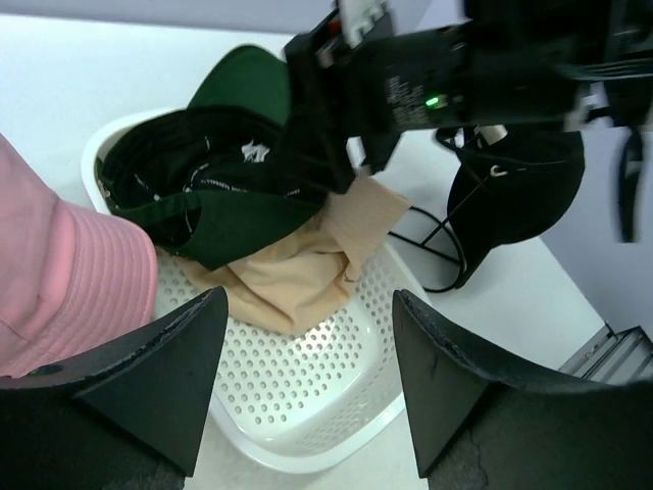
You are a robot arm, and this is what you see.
If the photo is cropped starting at the lower edge, would the green hat at (194, 174) be removed before the pink hat at (78, 265)?
no
To put a marker next to the green hat at (194, 174) on the side nearest the pink hat at (78, 265), should it go on the right or left of the green hat at (194, 174) in the photo?
left
Rotate this image 180 degrees: would the green hat at (194, 174) then appear lower than the pink hat at (78, 265)?
yes
Would shifting the gripper to the right, as the camera sees it, shrink its sideways misalignment with the pink hat at (78, 265)?
no
Between saying the green hat at (194, 174) is on the photo's right and saying it is on the photo's left, which is accurate, the second or the first?
the second
In a depth map from this camera where larger values mean farther, would the pink hat at (78, 265) have a larger value than the green hat at (194, 174)?
no
